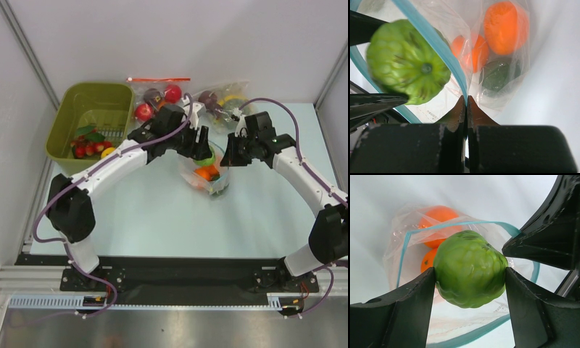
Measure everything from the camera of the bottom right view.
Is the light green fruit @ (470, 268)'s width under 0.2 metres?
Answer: Yes.
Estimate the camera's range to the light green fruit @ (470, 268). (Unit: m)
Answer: 0.123 metres.
